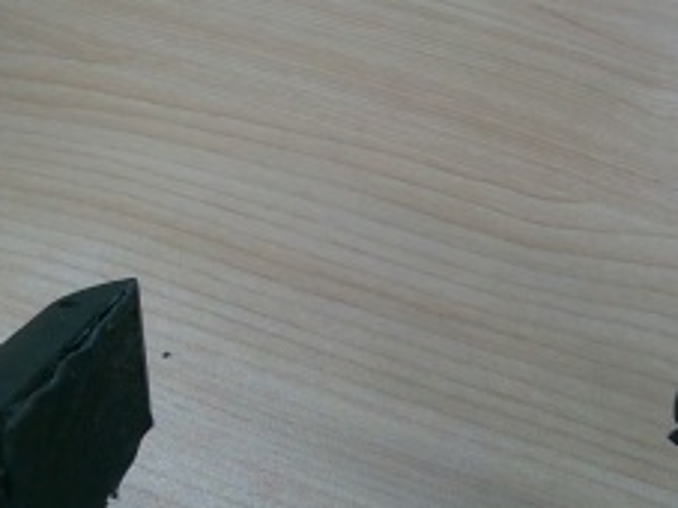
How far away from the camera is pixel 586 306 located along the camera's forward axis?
6.23 inches

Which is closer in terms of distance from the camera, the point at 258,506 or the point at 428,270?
the point at 258,506

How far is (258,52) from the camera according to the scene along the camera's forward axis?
0.224 metres

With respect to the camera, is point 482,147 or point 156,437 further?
point 482,147

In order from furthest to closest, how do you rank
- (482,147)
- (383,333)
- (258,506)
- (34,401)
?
(482,147), (383,333), (258,506), (34,401)

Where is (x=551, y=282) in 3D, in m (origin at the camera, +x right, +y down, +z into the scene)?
(0.054, 0.007, 0.162)

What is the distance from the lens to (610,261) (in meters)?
0.166

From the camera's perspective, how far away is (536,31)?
0.232 meters

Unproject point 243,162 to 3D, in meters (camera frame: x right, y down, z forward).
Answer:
(-0.028, -0.026, 0.190)

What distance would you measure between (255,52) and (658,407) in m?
0.165

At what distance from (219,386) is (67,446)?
0.239ft

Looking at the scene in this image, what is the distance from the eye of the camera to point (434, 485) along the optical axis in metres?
0.131

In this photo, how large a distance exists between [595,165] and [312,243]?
0.087m

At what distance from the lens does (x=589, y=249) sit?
0.169 m

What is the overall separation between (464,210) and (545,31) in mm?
95

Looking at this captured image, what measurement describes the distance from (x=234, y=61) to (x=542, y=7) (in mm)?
116

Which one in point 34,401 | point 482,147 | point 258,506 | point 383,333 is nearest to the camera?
point 34,401

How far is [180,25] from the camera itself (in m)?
0.234

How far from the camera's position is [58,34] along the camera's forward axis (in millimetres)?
231

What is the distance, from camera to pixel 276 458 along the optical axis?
0.135m

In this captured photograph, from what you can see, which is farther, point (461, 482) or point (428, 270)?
point (428, 270)

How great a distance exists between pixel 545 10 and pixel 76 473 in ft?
0.749

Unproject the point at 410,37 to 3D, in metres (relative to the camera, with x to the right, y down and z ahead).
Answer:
(0.025, -0.076, 0.229)
